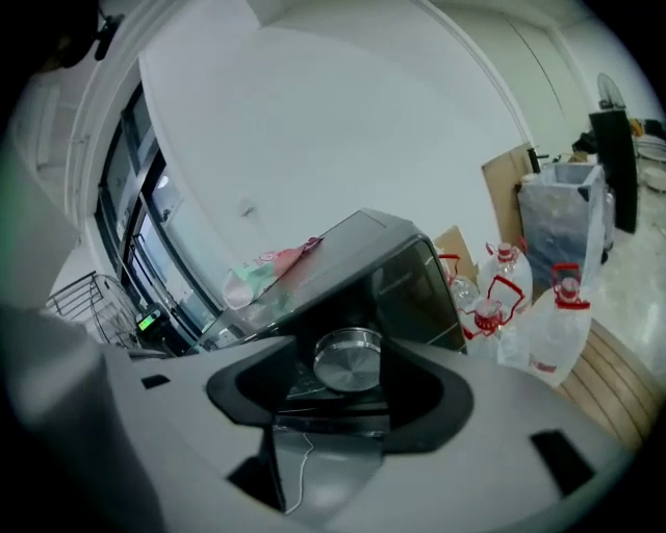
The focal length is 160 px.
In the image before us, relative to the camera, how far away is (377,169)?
0.72 m

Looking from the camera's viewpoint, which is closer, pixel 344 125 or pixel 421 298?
pixel 421 298

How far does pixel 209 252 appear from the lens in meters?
1.30

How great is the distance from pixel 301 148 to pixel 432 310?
901mm

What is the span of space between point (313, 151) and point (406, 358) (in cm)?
90.0

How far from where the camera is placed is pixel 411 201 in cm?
76.4

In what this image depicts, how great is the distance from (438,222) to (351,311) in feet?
3.03

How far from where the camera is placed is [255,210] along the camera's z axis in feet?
2.73

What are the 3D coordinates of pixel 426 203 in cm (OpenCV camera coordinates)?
(48.6, -32.5, 76.0)

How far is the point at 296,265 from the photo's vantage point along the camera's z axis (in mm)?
338

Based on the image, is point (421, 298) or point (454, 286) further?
point (454, 286)

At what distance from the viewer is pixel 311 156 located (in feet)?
2.33

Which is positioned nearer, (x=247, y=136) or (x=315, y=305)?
(x=315, y=305)

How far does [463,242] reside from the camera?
30.33 inches

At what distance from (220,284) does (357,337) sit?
1837mm

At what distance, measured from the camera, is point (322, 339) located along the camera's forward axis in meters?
0.12

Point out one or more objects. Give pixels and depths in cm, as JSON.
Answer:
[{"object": "metal dial", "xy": [350, 359], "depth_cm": 10.8}]

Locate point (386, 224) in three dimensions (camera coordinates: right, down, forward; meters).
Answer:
(0.057, -0.044, 0.172)
